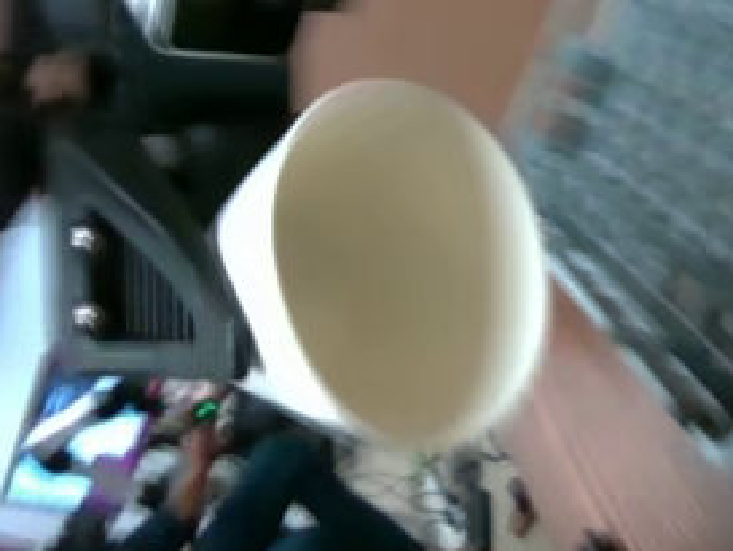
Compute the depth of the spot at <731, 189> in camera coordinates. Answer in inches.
That's 23.7 in.
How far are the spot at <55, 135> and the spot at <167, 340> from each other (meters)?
About 0.057 m apart.
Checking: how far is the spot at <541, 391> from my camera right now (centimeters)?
Depth: 83.4 cm.
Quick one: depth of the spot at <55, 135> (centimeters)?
Approximately 22.8 cm.
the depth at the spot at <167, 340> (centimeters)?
22.2 cm or so.
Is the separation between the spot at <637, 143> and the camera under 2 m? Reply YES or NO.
YES
